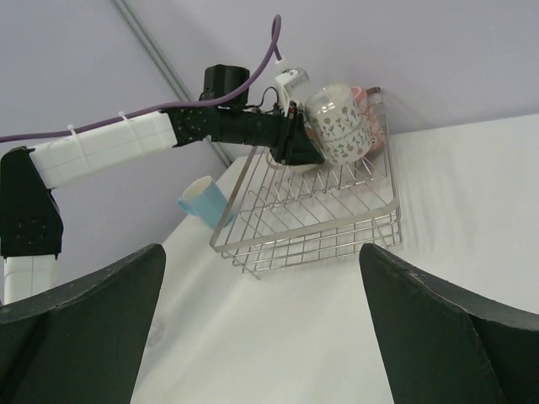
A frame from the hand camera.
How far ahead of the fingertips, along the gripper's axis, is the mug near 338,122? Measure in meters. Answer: 0.367
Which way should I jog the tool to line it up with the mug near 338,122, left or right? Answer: right
